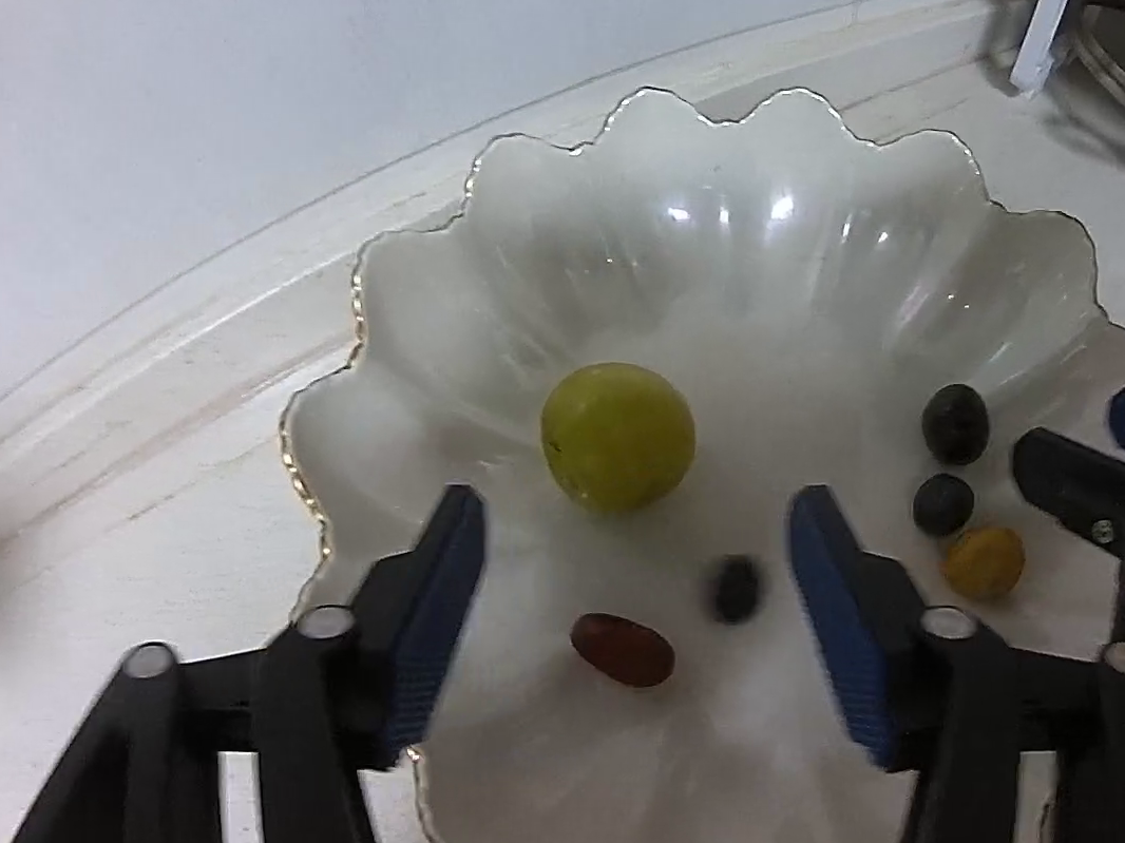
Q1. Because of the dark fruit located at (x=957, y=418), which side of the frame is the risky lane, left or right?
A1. right

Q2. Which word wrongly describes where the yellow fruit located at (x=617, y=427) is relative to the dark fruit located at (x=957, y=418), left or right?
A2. right

